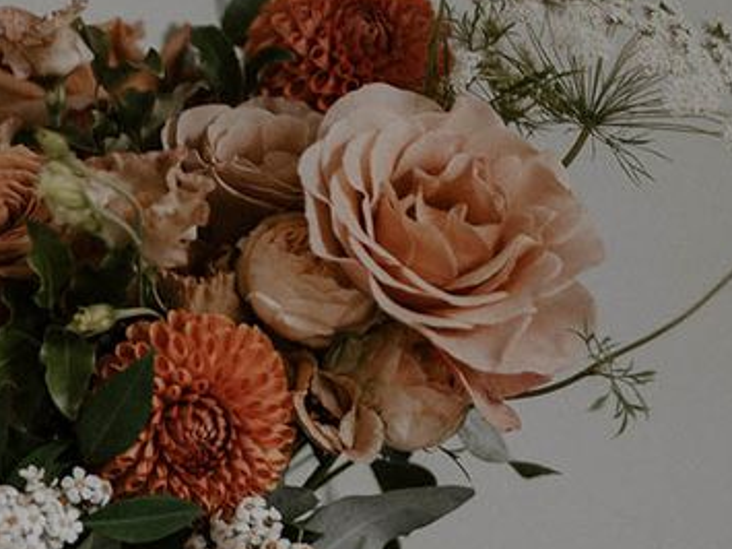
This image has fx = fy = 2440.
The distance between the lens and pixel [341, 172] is 885 millimeters.
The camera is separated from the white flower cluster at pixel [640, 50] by 920 millimeters.
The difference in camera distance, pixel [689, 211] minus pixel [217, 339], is 426 millimeters.
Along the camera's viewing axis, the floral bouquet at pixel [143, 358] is 873 millimeters out.
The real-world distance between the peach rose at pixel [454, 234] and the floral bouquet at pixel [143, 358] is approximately 120 millimeters.
